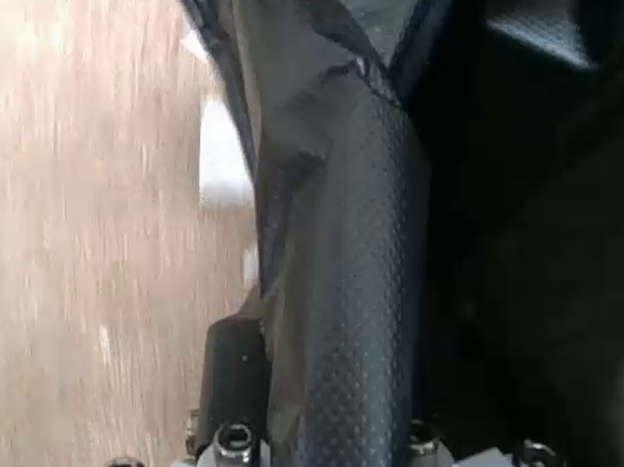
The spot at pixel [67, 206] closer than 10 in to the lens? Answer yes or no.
no
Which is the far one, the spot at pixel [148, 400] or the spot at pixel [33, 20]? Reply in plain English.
That's the spot at pixel [33, 20].
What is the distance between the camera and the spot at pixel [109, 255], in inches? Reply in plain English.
It's about 14.5 in away.
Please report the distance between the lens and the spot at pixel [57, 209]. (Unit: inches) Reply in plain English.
14.5 in, roughly.
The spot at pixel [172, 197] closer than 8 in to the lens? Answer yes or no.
no
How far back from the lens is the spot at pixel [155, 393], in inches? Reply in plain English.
About 13.8 in.
